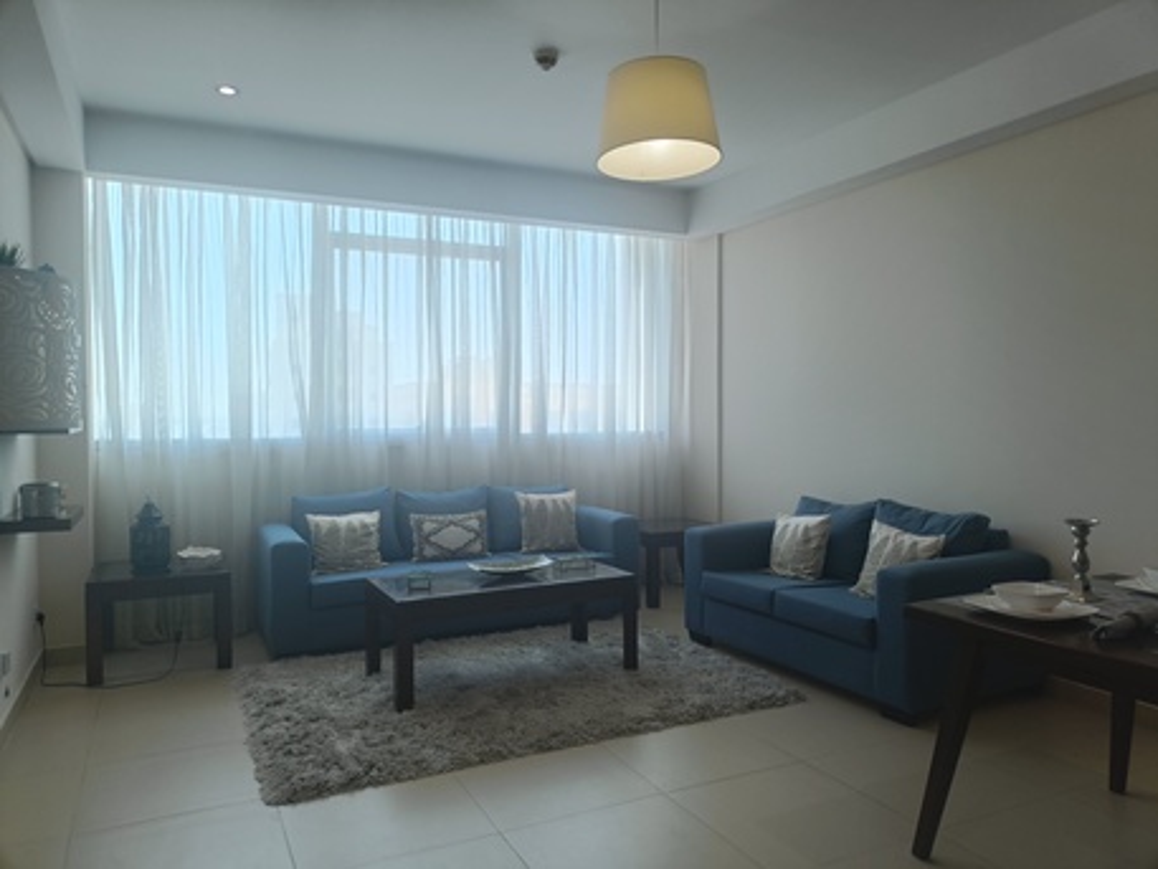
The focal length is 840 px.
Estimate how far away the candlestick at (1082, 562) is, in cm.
257.9
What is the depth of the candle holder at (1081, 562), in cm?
257.9
